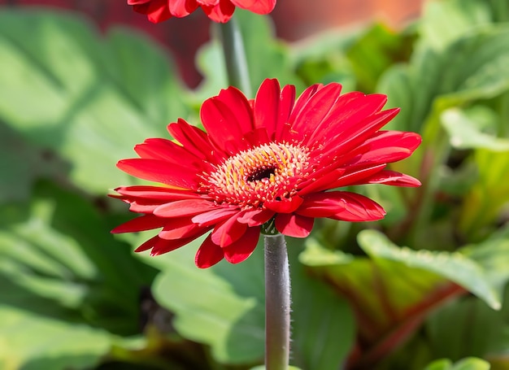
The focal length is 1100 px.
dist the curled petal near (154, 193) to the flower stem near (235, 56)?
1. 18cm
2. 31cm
1.
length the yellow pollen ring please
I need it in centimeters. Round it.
3cm
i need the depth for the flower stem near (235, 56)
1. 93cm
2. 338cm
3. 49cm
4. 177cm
3.
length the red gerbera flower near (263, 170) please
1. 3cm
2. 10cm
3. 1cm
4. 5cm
2.
